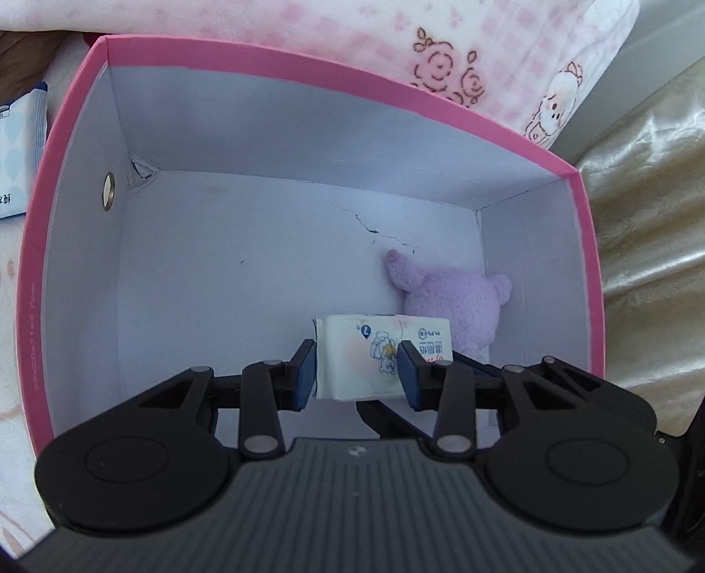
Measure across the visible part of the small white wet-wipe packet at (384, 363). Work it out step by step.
True span ≈ 4.0 cm
Edges: (384, 315), (384, 398)
Apparent span = 398 − 315 = 83 px
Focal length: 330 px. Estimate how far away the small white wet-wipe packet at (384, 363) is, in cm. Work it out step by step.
Distance from the camera = focal length × true span / apparent span = 330 × 4.0 / 83 = 15.9 cm
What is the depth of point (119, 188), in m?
0.136
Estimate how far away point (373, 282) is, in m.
0.223
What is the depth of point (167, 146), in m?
0.145
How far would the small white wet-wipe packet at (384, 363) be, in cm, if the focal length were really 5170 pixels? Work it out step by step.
Distance from the camera = focal length × true span / apparent span = 5170 × 4.0 / 83 = 249.2 cm
